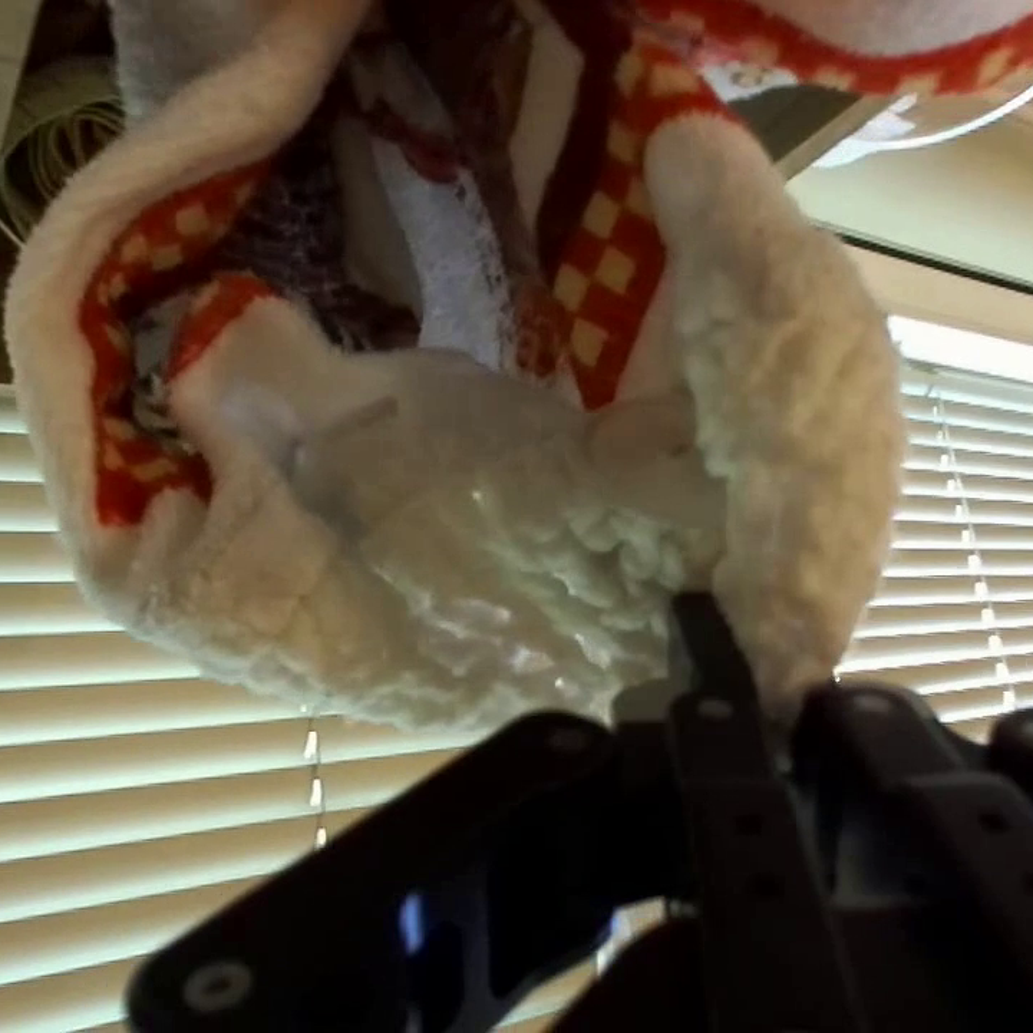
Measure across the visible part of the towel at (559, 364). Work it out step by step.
Physical size ≈ 12.4 cm
Edges: (13, 364), (895, 364)
Apparent size = 895 - 13 = 882 px
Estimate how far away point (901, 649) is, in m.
0.68
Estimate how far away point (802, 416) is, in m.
0.14
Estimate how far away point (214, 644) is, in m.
0.15
